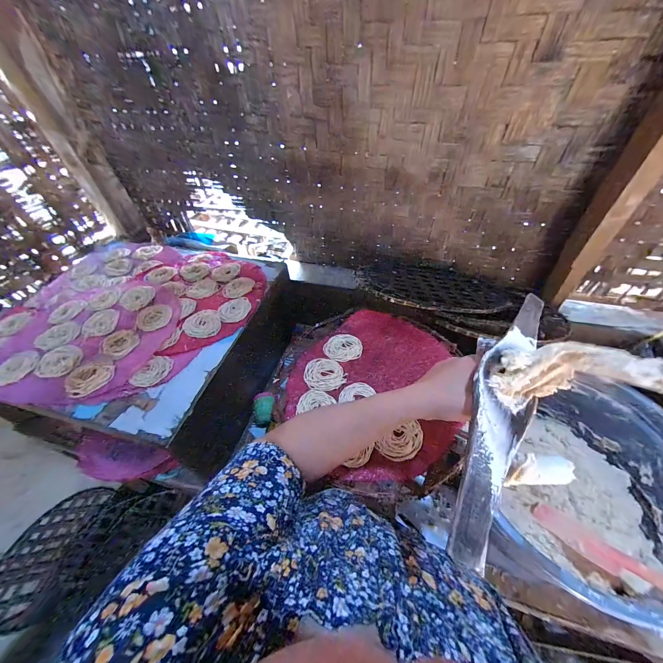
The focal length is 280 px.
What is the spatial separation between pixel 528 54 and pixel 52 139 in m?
1.241

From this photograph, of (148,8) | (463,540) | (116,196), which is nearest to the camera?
(463,540)

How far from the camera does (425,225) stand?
0.803 meters

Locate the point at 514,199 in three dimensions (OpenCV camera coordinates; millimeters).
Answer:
(450, -325, 689)

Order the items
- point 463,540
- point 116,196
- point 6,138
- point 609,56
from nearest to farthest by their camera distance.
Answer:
point 463,540
point 609,56
point 6,138
point 116,196

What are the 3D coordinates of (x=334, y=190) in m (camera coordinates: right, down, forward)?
(0.008, -0.410, 0.819)

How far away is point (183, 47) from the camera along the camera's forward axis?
654mm

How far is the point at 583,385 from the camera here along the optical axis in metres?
0.617

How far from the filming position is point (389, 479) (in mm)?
432

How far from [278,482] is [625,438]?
2.377ft

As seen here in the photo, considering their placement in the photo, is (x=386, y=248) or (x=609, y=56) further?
(x=386, y=248)

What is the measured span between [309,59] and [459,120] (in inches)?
13.68

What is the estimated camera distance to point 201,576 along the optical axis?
17.8 cm

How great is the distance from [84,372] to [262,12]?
79.9 cm

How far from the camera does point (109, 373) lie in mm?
532

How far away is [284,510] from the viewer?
0.267 meters

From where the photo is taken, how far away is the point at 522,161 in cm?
62.5

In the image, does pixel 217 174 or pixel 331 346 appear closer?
pixel 331 346

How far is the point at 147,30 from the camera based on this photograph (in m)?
0.637

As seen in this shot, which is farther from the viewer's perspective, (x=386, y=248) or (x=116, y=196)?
(x=116, y=196)

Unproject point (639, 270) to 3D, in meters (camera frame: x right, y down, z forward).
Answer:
(0.827, -0.163, 0.755)

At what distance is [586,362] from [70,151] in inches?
50.53

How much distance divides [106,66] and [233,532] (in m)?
1.094
